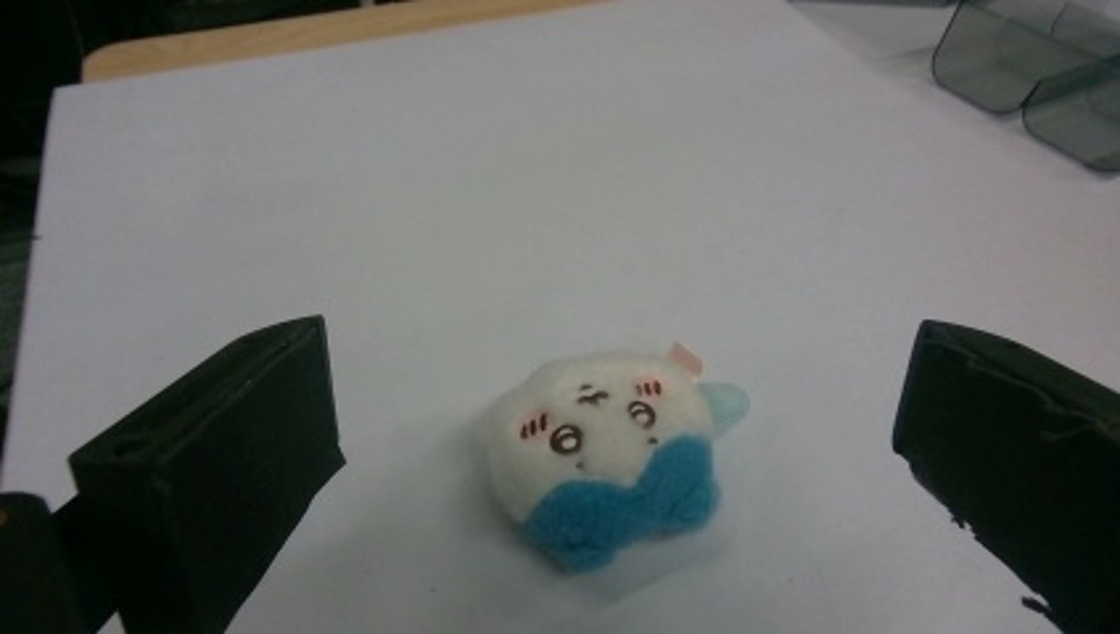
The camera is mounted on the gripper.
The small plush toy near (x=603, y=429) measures 57 millimetres across.
